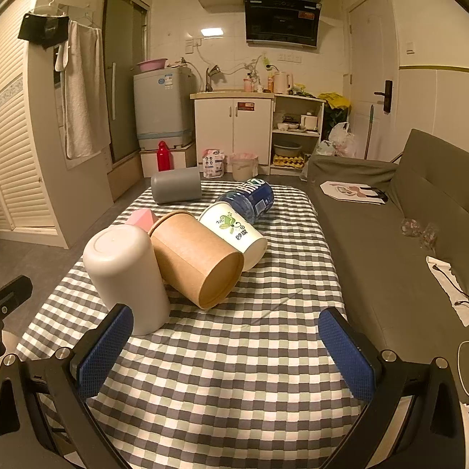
(1) The brown paper tub — how long is it in centimetres? No need to be exact. Digits only.
Solution: 11
(2) need width of the brown paper tub
(in centimetres) No need to be exact. Digits only.
Solution: 7
(3) Find the depth of the bottle at <249, 199>. (in centimetres) No need to be exact. Digits only.
Solution: 34
(4) Identify the one closer to the camera: the white cup at <219, 217> or the brown paper tub.
Solution: brown paper tub
